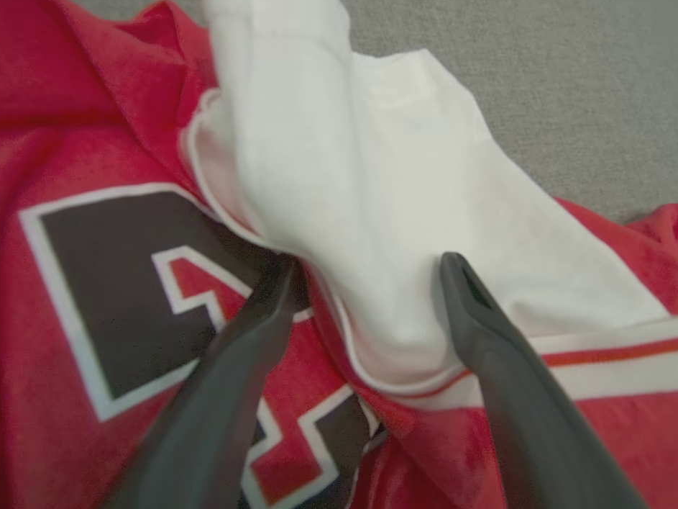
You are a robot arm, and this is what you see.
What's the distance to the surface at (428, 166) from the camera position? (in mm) 118 mm.
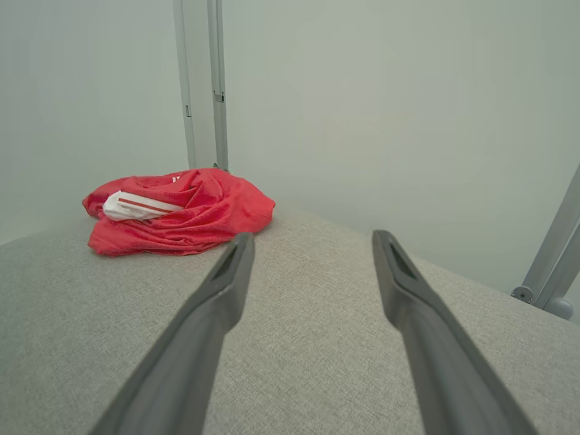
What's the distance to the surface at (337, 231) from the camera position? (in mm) 483 mm.
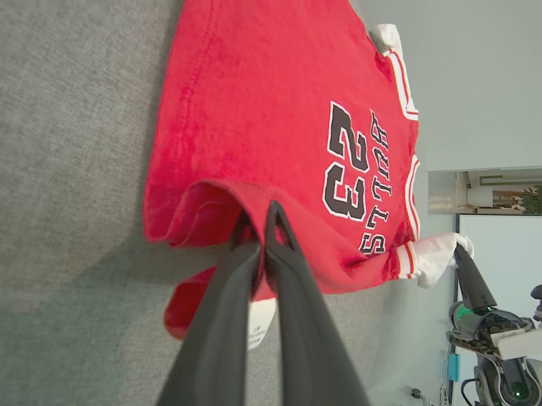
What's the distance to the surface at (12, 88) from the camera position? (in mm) 76 mm.
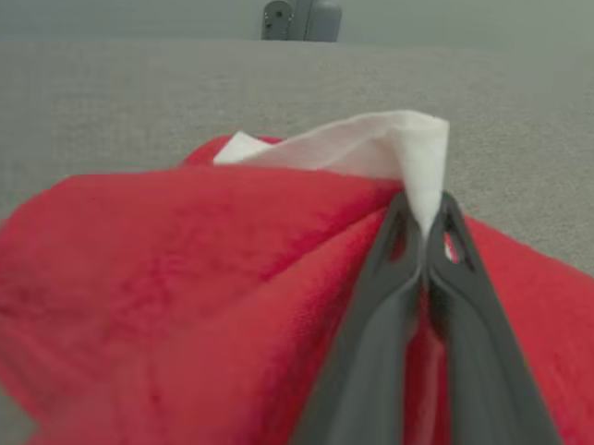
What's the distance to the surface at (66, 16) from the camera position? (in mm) 546 mm.
